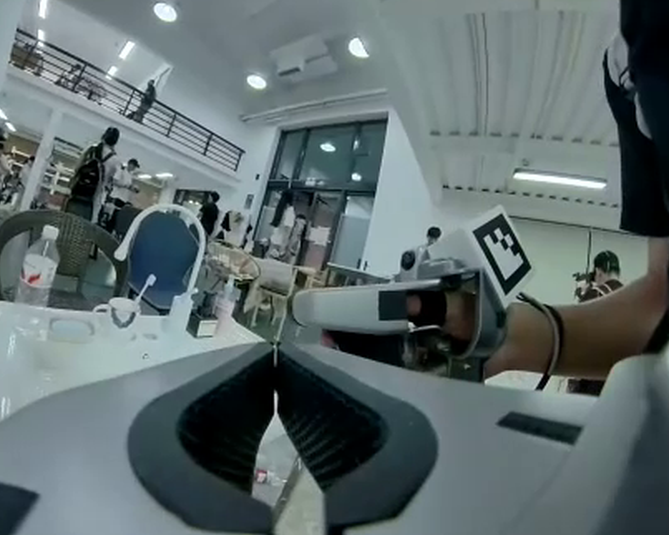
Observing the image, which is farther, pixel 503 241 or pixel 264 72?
pixel 264 72

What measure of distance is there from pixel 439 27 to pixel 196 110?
5973mm

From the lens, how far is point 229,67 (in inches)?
172.60

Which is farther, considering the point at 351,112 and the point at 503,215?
the point at 351,112

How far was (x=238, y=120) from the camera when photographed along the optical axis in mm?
6006

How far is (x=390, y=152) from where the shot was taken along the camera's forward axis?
4.777 metres

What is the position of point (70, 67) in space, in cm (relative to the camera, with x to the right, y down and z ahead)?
(-495.5, -374.1, 209.8)

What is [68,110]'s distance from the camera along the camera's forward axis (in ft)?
8.025

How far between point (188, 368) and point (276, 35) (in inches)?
225.33

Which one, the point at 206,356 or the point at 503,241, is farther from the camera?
the point at 503,241

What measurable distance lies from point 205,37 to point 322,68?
269.9 cm

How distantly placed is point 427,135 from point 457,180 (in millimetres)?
1633

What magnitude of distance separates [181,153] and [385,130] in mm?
4925

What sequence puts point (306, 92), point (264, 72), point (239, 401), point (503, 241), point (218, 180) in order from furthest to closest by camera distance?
point (218, 180) → point (306, 92) → point (264, 72) → point (503, 241) → point (239, 401)

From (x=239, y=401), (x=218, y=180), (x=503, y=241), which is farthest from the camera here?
(x=218, y=180)

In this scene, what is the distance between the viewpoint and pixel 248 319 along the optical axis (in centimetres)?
228.3

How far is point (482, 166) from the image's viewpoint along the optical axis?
3347 millimetres

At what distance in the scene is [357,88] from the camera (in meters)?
4.773

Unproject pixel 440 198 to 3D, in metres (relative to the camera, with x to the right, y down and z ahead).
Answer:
(1.930, -1.159, 4.377)

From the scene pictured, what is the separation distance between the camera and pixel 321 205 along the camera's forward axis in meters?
5.796

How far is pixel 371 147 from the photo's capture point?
5352mm

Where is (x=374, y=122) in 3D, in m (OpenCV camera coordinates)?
(1.070, -3.331, 5.342)

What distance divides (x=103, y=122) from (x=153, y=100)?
4.240ft
